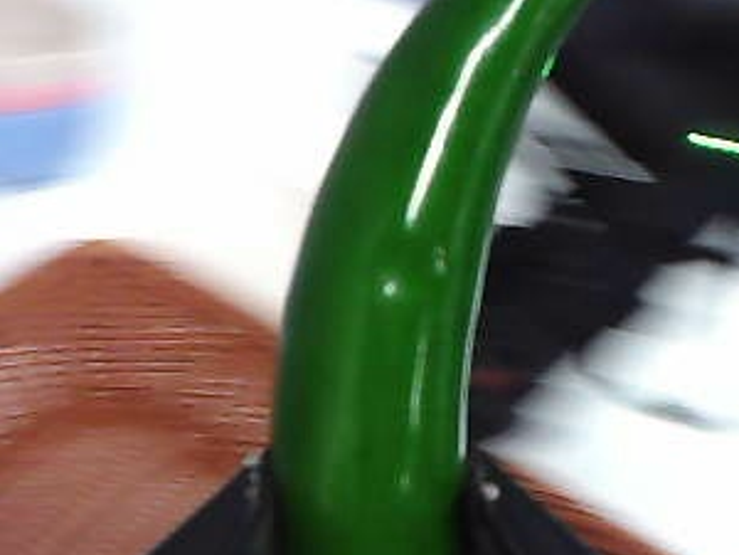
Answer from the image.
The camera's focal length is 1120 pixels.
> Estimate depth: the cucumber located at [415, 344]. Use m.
0.116 m.
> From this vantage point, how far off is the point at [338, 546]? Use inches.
4.5 in.
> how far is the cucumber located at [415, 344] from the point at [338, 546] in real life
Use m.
0.022 m.
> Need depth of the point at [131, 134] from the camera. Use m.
0.832 m.
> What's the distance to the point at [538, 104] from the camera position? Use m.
0.351 m.
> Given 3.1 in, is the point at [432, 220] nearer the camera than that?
No.
